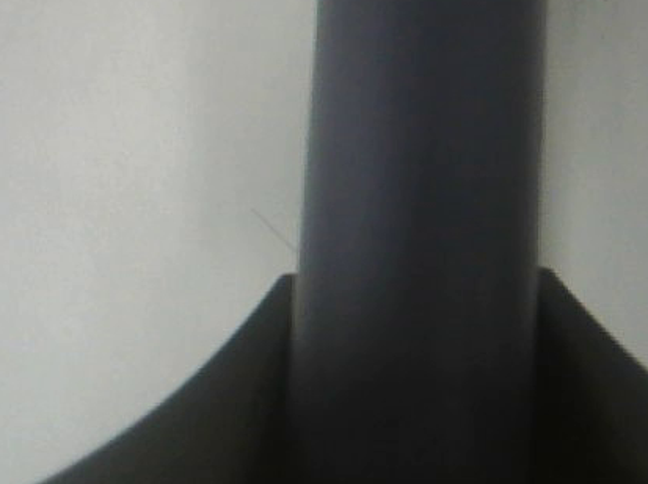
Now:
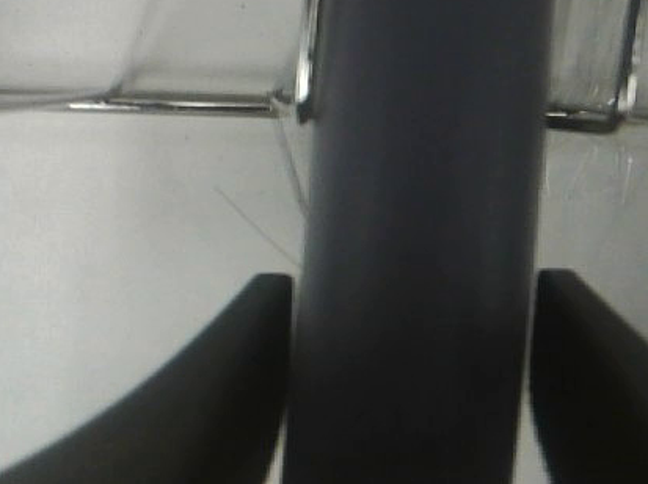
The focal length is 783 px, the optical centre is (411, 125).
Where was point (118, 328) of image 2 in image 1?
[164, 2]
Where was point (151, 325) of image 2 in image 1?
out of view
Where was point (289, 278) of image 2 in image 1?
on the gripper
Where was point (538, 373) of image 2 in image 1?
on the gripper
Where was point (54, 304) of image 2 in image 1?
out of view
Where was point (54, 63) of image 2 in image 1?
out of view
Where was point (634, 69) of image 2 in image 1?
out of view
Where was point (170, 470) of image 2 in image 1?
on the gripper
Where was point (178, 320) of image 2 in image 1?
out of view
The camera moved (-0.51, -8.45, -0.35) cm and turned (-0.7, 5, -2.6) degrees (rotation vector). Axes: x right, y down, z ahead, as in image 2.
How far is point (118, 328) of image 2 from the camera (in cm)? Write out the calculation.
In image 1: (164, 2)
Lens distortion: small
Corrected for the turn = (164, 2) rotated by (0.7, -5, 2.6) degrees = (92, -25)
Disparity in y = -25 - 328 = -353 px
Pixels from centre = -25 - 125 = -150 px
Depth = (focal length * move down - pixels from centre * move ahead) / disparity = (783 * (-8.45) - (-150) * (-0.35)) / (-353) = (-6616.35 - 52.5) / (-353) = -6668.85 / (-353) = 18.9 cm
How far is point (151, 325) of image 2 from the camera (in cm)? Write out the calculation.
In image 1: out of view, so can't triangulate
Estimated depth ~ 19.1 cm
